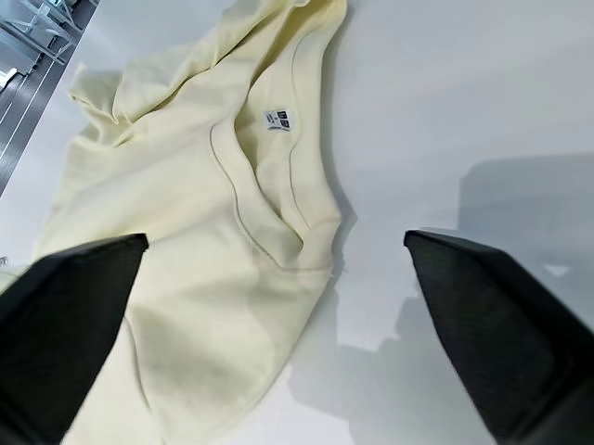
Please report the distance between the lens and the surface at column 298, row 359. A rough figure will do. 12 centimeters.
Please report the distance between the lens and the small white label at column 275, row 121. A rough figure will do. 16 centimeters.
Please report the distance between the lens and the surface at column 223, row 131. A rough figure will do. 16 centimeters.
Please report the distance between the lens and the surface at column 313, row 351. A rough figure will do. 12 centimeters.
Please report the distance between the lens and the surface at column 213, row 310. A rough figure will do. 14 centimeters.
